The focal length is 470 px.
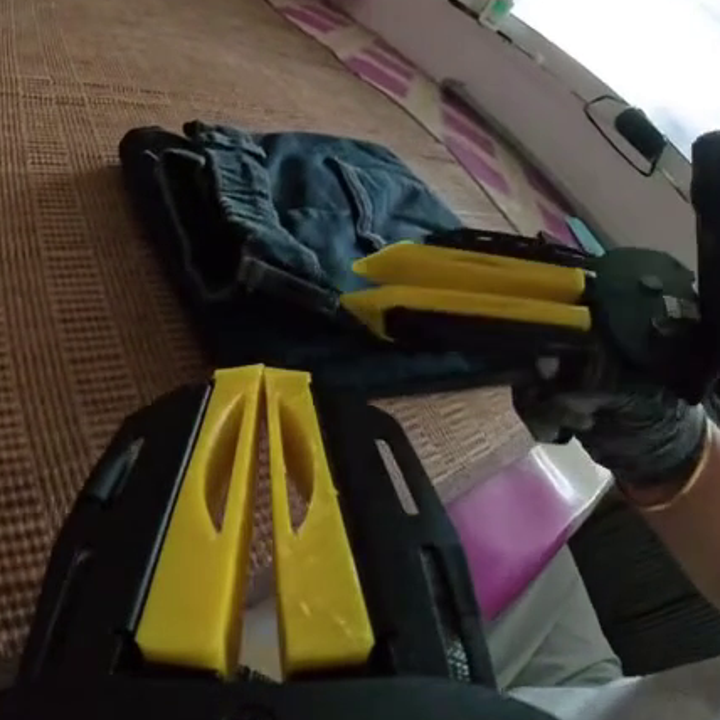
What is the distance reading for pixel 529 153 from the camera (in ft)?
4.461

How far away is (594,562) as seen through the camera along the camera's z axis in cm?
130.7

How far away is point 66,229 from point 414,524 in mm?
307

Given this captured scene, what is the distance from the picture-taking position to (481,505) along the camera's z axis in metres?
0.354

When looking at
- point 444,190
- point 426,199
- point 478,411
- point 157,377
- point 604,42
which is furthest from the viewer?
point 604,42

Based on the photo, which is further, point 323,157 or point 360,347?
point 323,157

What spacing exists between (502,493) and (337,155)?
0.346m

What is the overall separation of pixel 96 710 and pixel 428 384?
0.346 metres

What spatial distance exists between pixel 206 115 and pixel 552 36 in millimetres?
1474

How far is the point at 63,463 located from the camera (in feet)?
0.640

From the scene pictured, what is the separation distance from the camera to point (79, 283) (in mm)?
259

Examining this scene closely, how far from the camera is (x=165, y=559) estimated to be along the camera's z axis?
0.069 metres

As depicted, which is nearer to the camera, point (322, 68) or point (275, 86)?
point (275, 86)

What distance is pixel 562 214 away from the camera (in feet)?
3.901

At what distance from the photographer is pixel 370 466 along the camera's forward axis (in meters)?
0.094

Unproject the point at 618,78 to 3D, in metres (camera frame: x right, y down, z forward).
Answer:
(0.863, -0.879, 1.276)

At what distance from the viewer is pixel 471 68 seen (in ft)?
4.715

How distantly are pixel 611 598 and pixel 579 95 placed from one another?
4.905 feet

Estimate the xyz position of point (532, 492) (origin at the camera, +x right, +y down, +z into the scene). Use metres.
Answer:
(0.154, 0.113, 0.402)

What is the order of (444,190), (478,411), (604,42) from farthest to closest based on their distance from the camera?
(604,42) → (444,190) → (478,411)

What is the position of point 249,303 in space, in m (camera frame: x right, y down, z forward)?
(-0.068, -0.035, 0.290)

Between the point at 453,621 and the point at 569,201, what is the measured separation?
145.3cm

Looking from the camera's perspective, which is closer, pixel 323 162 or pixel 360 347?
pixel 360 347
